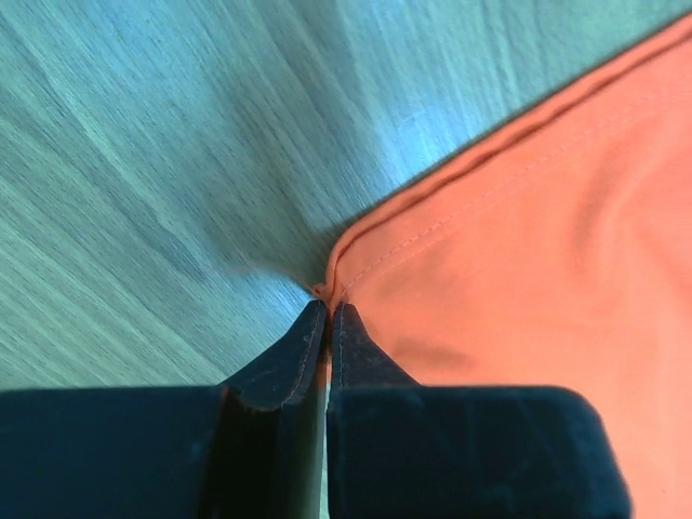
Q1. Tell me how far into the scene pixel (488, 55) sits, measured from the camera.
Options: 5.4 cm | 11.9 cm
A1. 11.9 cm

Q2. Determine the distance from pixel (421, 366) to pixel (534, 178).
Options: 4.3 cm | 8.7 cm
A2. 8.7 cm

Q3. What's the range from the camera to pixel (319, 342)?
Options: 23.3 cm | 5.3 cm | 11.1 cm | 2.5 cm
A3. 11.1 cm

